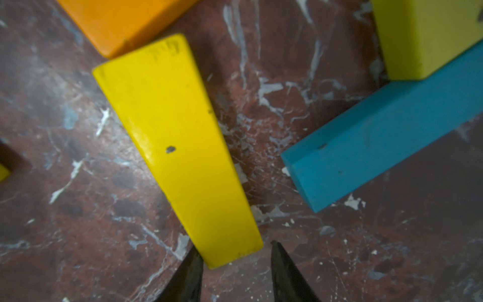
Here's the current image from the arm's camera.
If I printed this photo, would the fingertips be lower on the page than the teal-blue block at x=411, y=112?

yes

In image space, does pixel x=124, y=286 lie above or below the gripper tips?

below

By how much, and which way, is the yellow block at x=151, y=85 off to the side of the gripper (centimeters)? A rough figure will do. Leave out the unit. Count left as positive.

+3

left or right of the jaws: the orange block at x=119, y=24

left

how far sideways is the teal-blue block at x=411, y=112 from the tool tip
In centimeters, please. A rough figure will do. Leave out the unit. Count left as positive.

-7

